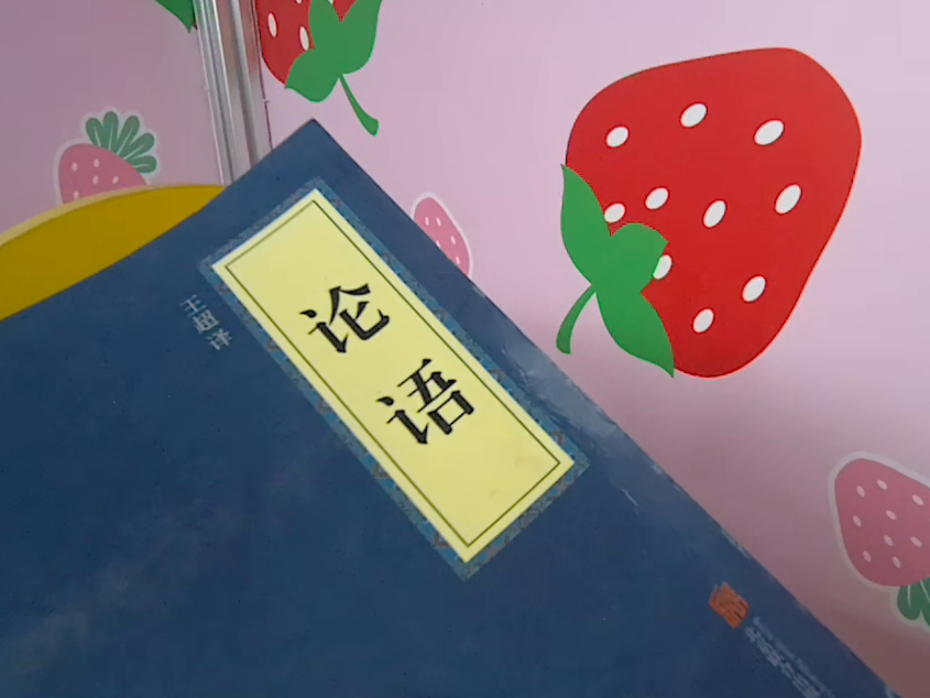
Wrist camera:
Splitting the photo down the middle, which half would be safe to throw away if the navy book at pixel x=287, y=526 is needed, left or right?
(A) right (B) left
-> A
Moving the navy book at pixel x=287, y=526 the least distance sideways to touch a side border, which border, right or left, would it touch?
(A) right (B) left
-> B
